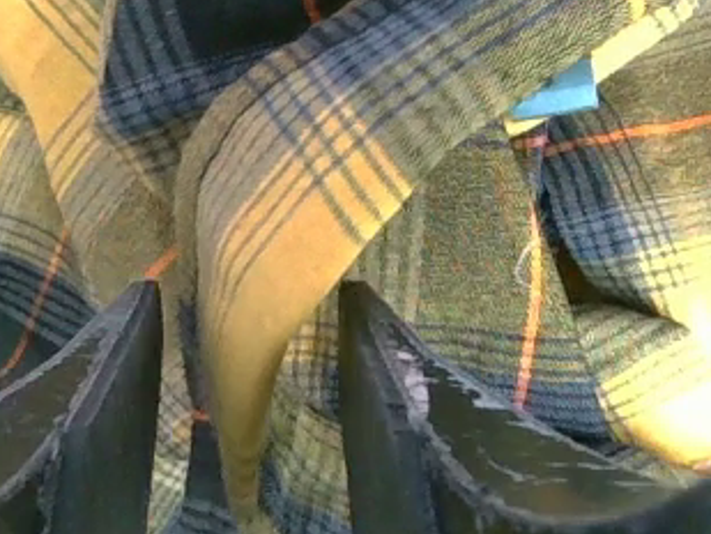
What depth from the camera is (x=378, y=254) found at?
0.513ft

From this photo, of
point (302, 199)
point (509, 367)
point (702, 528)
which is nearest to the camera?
point (702, 528)

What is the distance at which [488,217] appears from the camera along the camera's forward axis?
0.16 metres

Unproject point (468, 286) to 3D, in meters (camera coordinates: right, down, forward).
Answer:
(0.020, 0.003, 0.165)

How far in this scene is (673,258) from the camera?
183mm

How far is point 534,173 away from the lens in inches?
7.24

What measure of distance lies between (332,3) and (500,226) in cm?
5.1

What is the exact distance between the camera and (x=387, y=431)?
3.49 inches

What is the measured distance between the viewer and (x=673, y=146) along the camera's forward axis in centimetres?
18.5

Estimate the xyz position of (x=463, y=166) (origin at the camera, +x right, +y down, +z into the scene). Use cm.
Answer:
(1.9, -1.8, 16.0)

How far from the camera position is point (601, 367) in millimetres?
180

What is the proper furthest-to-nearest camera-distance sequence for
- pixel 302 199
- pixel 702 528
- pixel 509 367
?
pixel 509 367 → pixel 302 199 → pixel 702 528

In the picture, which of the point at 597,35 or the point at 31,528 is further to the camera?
the point at 597,35

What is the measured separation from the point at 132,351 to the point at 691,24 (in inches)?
5.28

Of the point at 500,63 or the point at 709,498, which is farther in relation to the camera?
the point at 500,63

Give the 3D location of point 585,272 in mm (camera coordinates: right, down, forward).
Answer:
(46, 1, 189)

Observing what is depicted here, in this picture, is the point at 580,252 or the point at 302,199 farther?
the point at 580,252

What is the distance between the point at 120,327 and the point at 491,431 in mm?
52

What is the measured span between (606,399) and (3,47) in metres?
0.13

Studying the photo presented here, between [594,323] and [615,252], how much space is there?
15 mm

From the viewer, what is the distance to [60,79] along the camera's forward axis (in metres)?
0.16

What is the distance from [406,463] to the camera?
0.08 m

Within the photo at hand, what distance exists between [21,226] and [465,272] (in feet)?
0.44
